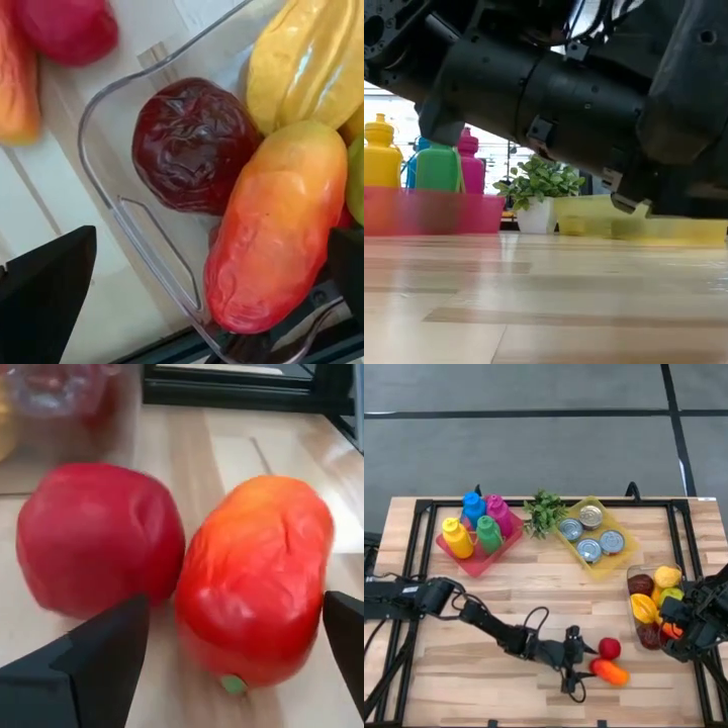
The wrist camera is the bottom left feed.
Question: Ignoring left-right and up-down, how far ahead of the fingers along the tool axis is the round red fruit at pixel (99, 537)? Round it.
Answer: Roughly 1 centimeter.

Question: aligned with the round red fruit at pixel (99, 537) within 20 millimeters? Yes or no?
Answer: No.

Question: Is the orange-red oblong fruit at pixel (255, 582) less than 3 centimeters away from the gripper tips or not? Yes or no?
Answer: Yes.

